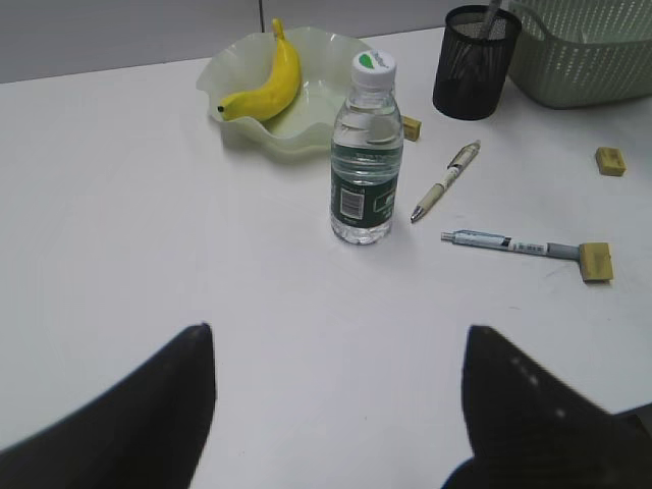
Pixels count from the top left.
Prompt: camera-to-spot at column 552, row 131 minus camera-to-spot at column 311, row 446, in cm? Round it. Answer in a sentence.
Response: The spot at column 552, row 131 is farther by 23 centimeters.

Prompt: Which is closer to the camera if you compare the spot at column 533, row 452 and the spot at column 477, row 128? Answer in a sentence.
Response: The spot at column 533, row 452 is closest.

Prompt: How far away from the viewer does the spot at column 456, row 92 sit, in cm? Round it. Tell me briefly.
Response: 57 centimeters, roughly.

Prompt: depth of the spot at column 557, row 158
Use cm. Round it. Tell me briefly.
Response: 55 centimeters.

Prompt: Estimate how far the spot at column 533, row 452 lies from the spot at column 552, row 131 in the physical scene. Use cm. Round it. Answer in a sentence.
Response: It's about 56 centimeters.

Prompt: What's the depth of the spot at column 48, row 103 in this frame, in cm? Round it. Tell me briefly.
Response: 61 centimeters from the camera.

